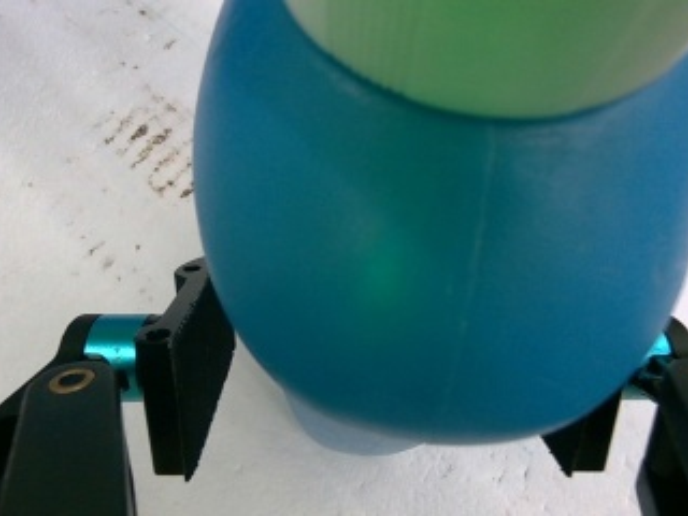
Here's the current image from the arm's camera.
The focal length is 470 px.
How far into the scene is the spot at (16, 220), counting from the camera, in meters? 0.214
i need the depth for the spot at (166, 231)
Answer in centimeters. 21.5
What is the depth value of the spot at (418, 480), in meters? 0.182
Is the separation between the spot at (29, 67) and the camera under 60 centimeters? yes
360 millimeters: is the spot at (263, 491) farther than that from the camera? no
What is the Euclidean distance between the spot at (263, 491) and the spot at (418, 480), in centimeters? 6.0
